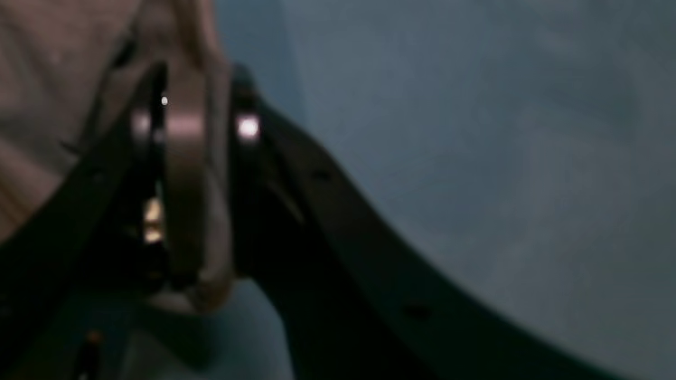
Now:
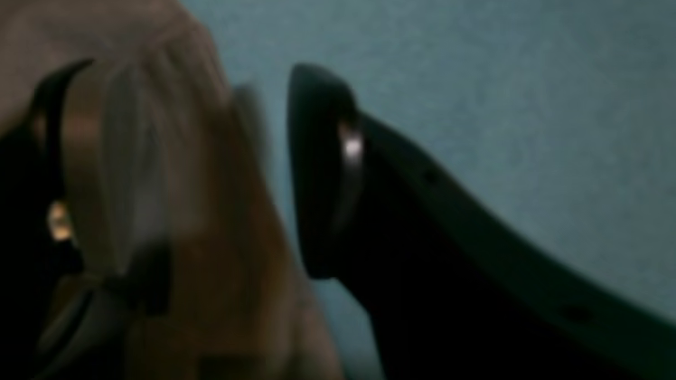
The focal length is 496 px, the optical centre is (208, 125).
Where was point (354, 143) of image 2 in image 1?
on the gripper
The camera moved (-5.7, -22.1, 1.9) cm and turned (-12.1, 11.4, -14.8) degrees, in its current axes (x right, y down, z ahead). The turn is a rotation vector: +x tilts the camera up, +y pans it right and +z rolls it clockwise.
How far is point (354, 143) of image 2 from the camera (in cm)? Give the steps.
Same point in image 1: it moves with the camera, so can't triangulate
Depth ≈ 8.3 cm
